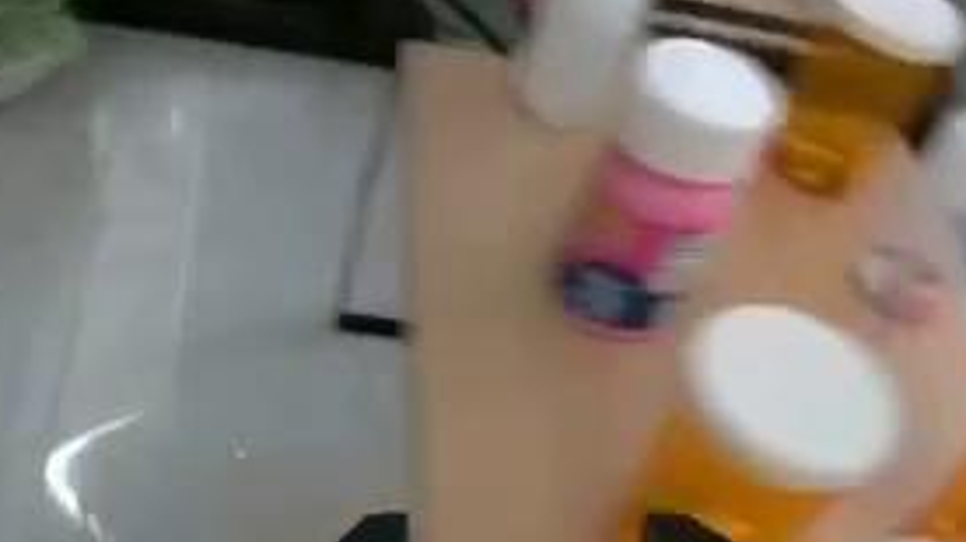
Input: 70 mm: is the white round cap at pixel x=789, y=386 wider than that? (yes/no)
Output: no
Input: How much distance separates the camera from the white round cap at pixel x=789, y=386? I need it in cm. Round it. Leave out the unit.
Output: 22
